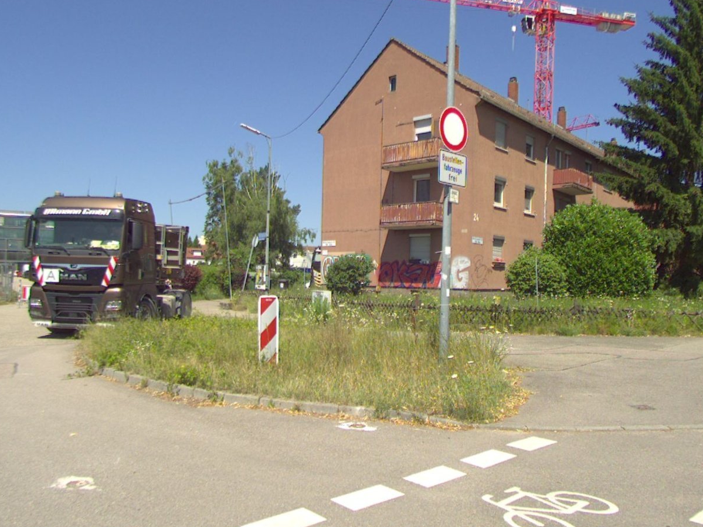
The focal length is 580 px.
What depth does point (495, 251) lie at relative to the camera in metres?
28.7

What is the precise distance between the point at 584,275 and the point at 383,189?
1009cm

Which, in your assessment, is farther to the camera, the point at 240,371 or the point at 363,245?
the point at 363,245

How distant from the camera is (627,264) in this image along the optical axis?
26.2 m

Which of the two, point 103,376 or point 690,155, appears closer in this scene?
point 103,376

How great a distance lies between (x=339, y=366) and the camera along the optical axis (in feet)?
24.1

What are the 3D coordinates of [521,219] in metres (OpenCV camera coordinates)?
(8.70, -2.15, 30.61)

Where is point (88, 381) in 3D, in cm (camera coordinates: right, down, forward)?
(-378, 164, 812)

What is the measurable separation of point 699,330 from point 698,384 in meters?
8.85

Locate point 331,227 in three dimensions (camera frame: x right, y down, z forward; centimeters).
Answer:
(-110, -188, 3154)

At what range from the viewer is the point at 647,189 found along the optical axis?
31.6 metres

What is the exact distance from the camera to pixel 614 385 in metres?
7.93

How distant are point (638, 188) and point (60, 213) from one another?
28256 millimetres

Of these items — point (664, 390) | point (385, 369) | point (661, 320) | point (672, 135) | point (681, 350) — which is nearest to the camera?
point (385, 369)

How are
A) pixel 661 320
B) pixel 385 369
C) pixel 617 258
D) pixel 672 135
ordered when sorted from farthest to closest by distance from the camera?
1. pixel 672 135
2. pixel 617 258
3. pixel 661 320
4. pixel 385 369

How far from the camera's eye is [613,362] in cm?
973

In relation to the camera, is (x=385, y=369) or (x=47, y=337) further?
(x=47, y=337)

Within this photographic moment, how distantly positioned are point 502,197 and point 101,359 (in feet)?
77.7

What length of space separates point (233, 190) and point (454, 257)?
104 feet

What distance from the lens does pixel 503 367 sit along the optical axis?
28.7ft

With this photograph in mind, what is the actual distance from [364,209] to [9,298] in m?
19.3

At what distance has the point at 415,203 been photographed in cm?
2677

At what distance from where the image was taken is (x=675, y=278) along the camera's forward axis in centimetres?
2924
